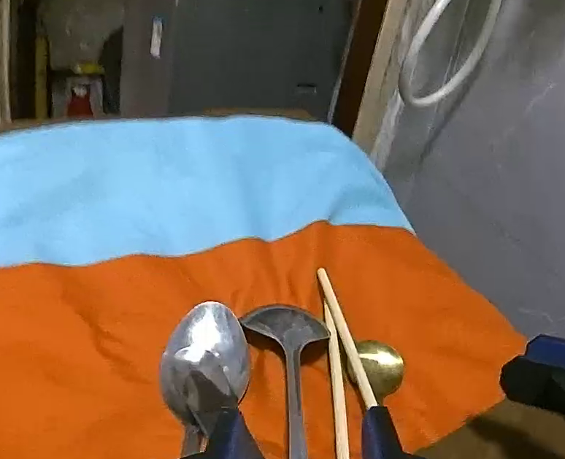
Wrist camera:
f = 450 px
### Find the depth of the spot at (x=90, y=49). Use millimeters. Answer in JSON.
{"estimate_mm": 1630}

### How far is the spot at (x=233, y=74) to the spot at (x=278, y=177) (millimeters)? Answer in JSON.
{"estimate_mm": 842}

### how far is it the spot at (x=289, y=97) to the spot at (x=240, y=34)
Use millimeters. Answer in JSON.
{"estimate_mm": 238}

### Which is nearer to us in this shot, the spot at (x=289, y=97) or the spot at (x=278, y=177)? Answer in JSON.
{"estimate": "spot at (x=278, y=177)"}

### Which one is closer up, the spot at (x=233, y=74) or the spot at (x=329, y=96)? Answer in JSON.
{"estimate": "spot at (x=233, y=74)"}

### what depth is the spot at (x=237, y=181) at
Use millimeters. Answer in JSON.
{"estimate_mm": 311}

